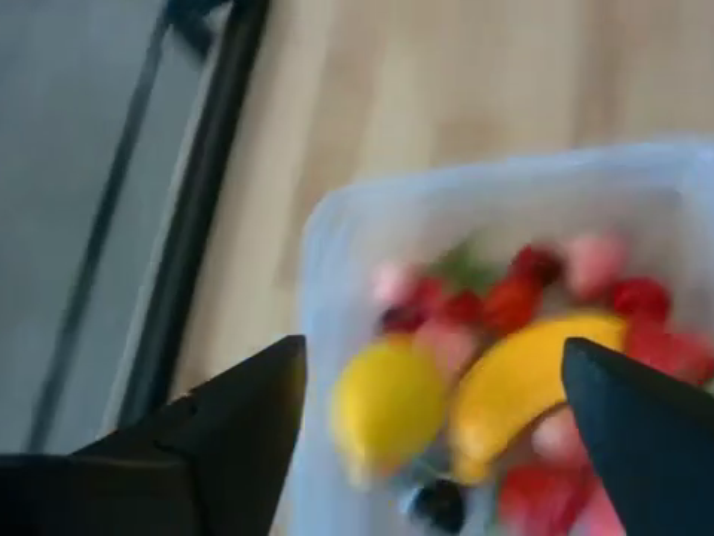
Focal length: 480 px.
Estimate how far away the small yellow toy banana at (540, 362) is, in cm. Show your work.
Actual span: about 8.8 cm
Endpoints: (451, 450), (594, 311)
Apparent span = sqrt((594 - 451)^2 + (450 - 311)^2) = 199 px
Depth = focal length * actual span / apparent span = 480 * 8.8 / 199 = 21.2 cm
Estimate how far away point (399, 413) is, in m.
0.20
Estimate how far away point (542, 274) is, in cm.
22.8
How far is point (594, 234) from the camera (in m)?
0.24
